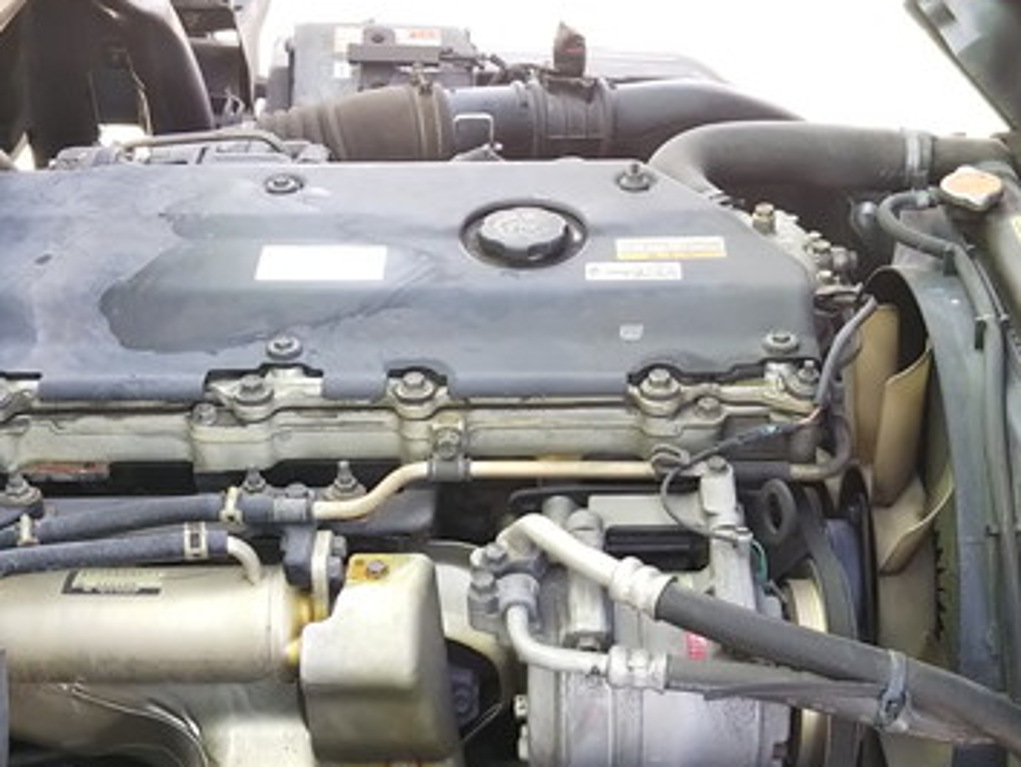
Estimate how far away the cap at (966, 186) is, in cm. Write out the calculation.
Endpoints: (937, 189), (1004, 189)
Actual size: about 5.6 cm
Size in pixels = 1004 - 937 = 67 px
Focal length: about 1600 px
Distance = focal length * actual size / size in pixels = 1600 * 5.6 / 67 = 133.7 cm
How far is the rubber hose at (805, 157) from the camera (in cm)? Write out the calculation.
Endpoints: (653, 152), (997, 159)
Actual size: about 29.0 cm
Size in pixels = sqrt((997 - 653)^2 + (159 - 152)^2) = 344 px
Distance = focal length * actual size / size in pixels = 1600 * 29.0 / 344 = 134.9 cm
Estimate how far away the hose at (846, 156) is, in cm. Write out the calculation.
Endpoints: (654, 152), (997, 159)
Actual size: about 29.0 cm
Size in pixels = sqrt((997 - 654)^2 + (159 - 152)^2) = 343 px
Distance = focal length * actual size / size in pixels = 1600 * 29.0 / 343 = 135.3 cm
